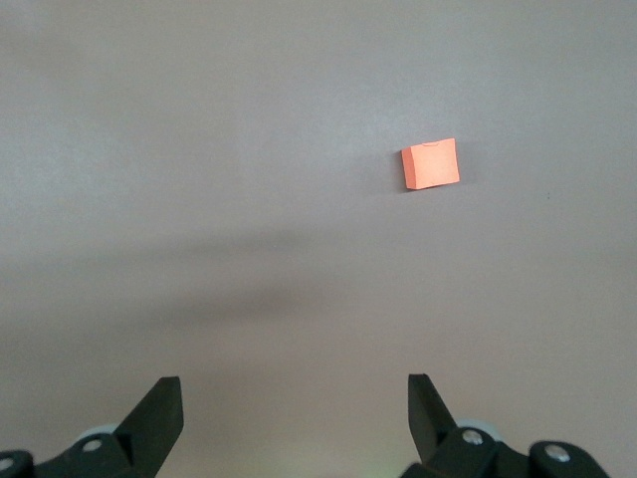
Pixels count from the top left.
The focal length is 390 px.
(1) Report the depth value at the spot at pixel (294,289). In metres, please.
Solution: Approximately 0.613 m.
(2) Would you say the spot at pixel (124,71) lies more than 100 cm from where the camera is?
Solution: No.
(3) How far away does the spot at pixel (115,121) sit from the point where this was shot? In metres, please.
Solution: Approximately 0.579 m.
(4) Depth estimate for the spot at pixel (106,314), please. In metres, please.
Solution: Approximately 0.621 m.
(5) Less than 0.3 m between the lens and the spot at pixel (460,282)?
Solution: No.
